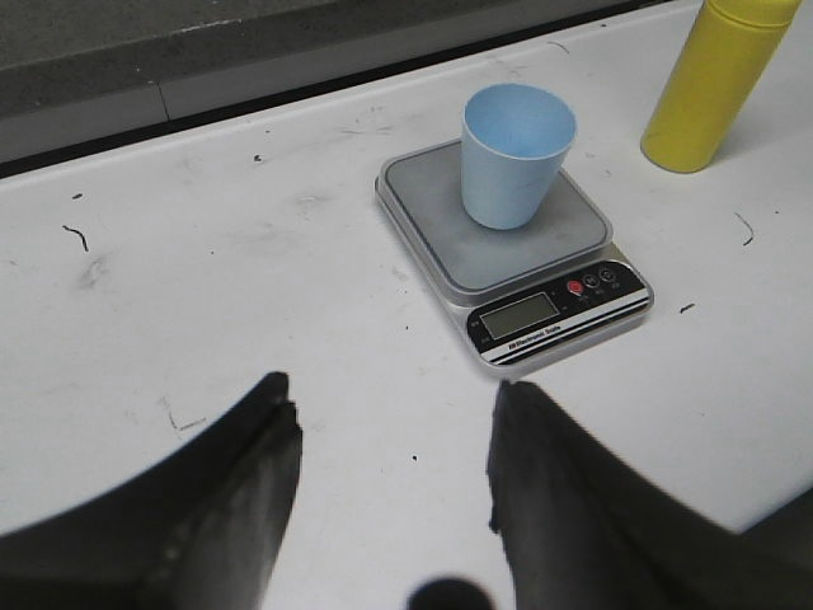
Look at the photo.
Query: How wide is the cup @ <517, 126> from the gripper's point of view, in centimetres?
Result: About 6.8 cm.
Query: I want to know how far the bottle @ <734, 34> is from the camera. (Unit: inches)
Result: About 17.8 in.
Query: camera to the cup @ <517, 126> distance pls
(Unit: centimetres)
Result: About 45.1 cm.
